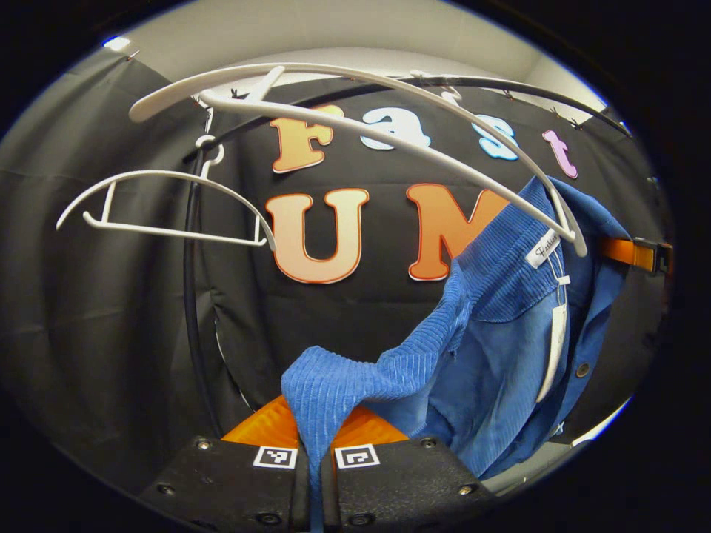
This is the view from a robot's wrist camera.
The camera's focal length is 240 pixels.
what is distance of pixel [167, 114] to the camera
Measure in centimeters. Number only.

46.5

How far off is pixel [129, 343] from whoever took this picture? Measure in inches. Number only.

14.3

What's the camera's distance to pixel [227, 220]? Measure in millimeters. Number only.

697

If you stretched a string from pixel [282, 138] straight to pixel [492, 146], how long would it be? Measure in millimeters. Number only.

747

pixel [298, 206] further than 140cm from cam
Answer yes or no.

no

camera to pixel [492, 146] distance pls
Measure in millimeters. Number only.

643

